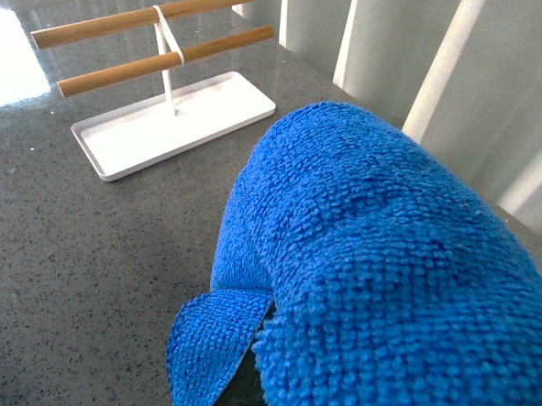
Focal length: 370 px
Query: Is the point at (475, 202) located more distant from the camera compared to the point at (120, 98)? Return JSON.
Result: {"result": false}
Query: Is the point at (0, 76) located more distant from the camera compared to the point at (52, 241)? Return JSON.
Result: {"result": true}
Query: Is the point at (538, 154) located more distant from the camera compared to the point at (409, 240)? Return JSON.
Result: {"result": true}
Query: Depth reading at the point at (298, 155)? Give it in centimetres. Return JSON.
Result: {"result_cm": 8.6}
